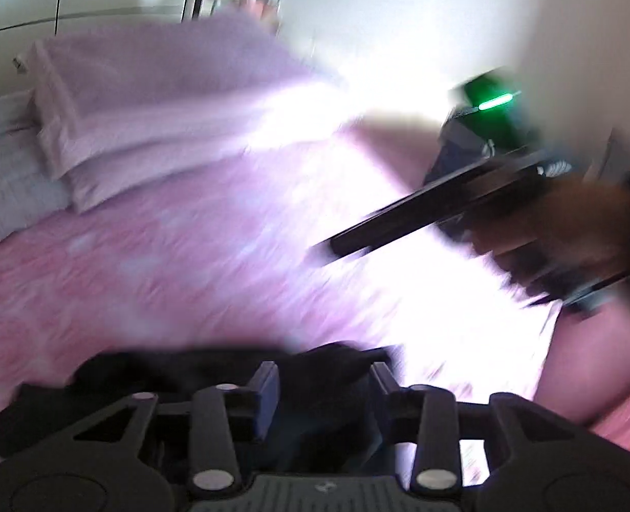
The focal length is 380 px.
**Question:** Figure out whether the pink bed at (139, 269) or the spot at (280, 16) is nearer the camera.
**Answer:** pink bed at (139, 269)

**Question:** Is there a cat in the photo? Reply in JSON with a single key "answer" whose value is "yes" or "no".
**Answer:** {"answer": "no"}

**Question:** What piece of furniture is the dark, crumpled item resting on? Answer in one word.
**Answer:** Bed

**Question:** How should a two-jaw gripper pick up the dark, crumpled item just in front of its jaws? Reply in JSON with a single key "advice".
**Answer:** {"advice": "Lower the open jaws over a raised fold, close them to pinch it, then lift slowly so it doesn't snag."}

